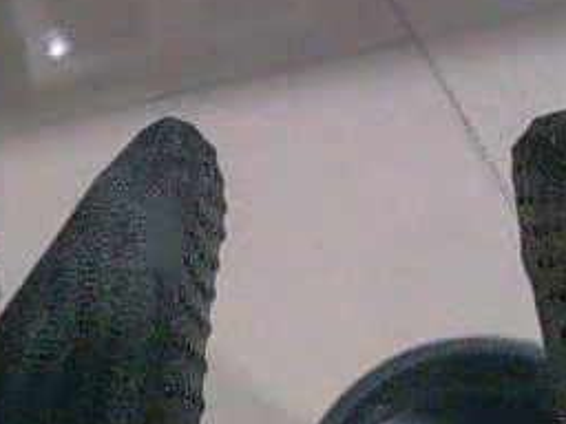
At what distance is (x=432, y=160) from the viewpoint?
0.933 metres

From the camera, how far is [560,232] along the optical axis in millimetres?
88

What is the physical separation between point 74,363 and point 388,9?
1.013m

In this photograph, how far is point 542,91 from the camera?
0.988m

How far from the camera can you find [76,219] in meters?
0.077

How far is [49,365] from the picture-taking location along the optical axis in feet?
0.217

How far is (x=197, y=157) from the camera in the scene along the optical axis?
9.3 centimetres

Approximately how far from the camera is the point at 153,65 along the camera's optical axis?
3.205 ft

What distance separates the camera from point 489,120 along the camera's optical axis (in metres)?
0.962

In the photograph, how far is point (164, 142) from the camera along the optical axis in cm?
9.1

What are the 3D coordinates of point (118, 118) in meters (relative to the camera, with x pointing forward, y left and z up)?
(0.938, 0.172, 0.099)

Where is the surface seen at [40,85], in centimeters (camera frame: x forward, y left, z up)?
(95.3, 25.9, 13.6)

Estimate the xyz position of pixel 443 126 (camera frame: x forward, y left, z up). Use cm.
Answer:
(95.5, -17.1, 9.1)
